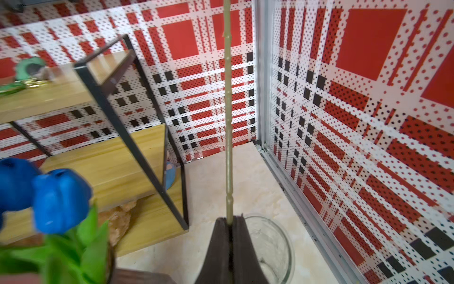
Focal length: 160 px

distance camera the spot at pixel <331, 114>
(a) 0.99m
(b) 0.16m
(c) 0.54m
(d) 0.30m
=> (d) 0.30m
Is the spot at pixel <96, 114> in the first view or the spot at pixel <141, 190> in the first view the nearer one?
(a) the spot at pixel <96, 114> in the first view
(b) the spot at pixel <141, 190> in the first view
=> (b) the spot at pixel <141, 190> in the first view
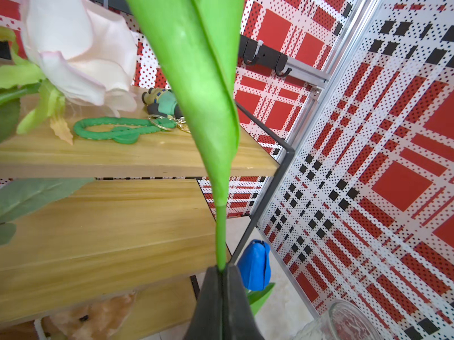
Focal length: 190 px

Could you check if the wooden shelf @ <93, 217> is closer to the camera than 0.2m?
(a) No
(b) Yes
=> (a) No
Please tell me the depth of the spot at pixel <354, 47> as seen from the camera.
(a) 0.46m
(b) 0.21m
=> (a) 0.46m
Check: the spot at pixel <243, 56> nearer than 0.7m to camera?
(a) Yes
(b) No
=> (a) Yes
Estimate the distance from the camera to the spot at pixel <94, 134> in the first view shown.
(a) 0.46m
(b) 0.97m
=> (a) 0.46m
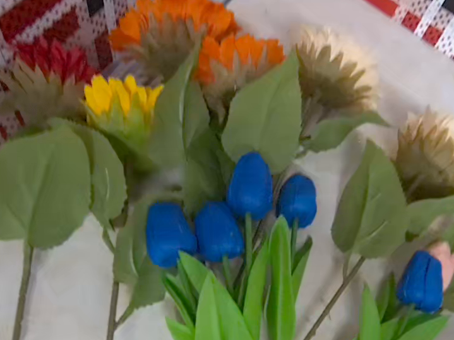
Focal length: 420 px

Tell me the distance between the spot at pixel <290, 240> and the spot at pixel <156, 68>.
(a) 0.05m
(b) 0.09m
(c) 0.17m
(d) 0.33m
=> (c) 0.17m
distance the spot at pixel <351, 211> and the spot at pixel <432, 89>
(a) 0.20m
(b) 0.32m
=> (a) 0.20m
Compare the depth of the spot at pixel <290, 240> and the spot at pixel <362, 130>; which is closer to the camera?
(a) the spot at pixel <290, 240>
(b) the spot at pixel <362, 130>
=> (a) the spot at pixel <290, 240>
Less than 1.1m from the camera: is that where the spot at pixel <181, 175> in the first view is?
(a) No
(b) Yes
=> (b) Yes
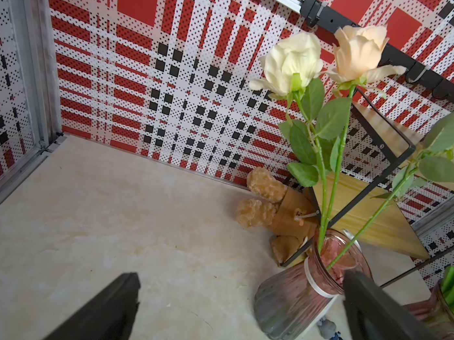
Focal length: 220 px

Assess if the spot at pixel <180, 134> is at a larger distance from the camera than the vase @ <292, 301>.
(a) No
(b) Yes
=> (b) Yes
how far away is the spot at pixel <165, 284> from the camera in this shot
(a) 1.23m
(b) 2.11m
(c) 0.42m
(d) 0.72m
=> (c) 0.42m
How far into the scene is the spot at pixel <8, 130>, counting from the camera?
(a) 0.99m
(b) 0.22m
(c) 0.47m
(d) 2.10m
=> (c) 0.47m
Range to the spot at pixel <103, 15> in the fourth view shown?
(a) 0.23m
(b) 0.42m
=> (b) 0.42m
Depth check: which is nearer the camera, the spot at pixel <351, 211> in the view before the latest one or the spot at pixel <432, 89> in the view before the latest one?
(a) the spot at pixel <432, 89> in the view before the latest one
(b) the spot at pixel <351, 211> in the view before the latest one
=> (b) the spot at pixel <351, 211> in the view before the latest one
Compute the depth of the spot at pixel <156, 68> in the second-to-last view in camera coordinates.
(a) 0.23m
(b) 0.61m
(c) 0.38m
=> (c) 0.38m
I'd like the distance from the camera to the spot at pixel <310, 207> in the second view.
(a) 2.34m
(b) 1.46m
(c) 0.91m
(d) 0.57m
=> (d) 0.57m
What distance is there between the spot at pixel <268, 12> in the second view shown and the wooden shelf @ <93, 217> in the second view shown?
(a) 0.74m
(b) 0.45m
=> (b) 0.45m
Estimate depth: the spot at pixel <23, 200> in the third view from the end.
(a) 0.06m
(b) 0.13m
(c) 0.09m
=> (b) 0.13m
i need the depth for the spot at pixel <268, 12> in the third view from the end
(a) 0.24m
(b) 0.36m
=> (b) 0.36m
